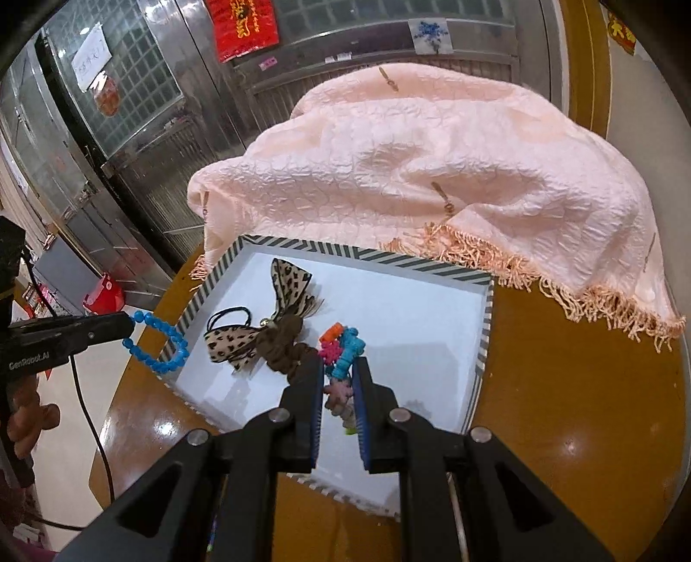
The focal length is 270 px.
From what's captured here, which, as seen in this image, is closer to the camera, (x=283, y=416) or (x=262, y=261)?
(x=283, y=416)

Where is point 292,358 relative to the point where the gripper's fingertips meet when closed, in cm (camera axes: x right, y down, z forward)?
(-4.1, 2.3, 11.6)

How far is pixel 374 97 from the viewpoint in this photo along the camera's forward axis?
0.39 meters

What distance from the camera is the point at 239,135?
61.2 cm

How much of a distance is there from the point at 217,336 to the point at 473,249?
0.993ft

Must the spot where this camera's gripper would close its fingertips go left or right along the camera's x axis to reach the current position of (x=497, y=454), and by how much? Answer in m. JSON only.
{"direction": "right", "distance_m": 0.046}

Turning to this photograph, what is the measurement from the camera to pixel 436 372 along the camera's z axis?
22.0 centimetres

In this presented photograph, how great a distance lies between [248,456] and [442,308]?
0.782ft

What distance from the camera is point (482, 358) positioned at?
18.3cm

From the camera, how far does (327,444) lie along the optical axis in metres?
0.21

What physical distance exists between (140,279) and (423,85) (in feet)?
7.05

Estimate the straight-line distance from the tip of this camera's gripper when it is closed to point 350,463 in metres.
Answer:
0.12

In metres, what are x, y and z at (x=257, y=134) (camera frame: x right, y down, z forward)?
(-0.206, -0.435, 0.598)

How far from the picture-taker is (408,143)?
0.29 meters

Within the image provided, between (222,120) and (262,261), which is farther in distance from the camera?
(222,120)

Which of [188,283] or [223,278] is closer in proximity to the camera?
[223,278]

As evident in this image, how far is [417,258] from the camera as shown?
0.835 ft

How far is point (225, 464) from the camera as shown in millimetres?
63

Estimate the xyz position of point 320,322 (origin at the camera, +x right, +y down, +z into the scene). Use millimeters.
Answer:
(-15, 29, 285)

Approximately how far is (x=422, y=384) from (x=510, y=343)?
9.9 cm

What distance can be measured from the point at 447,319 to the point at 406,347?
51 millimetres

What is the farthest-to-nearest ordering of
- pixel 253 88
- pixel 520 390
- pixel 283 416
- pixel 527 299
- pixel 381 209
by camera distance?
pixel 253 88
pixel 381 209
pixel 527 299
pixel 520 390
pixel 283 416

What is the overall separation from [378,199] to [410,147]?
0.272ft

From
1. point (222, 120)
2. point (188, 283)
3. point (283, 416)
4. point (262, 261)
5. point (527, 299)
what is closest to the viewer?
point (283, 416)

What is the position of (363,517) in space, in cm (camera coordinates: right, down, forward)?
(2.4, 18.4, 16.2)

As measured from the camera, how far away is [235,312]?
32.6 cm

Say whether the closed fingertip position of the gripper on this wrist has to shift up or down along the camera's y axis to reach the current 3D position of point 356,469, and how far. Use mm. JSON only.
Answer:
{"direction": "down", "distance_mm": 111}
